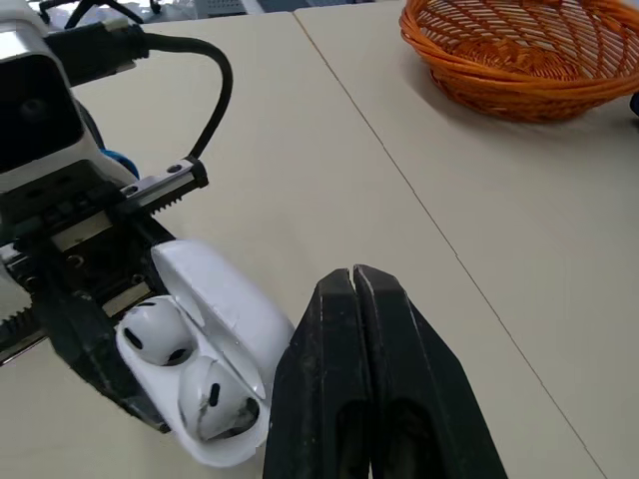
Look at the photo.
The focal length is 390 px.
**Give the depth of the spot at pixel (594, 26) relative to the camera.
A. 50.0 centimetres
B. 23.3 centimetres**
A

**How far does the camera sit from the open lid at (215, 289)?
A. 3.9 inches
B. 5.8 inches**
A

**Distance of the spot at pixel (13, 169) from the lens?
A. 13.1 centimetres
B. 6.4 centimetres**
A

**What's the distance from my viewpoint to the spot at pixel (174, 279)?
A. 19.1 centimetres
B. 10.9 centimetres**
B

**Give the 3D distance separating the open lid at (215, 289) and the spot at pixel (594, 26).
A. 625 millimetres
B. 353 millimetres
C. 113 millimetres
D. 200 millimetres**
A

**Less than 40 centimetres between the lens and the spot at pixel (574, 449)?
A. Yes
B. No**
A

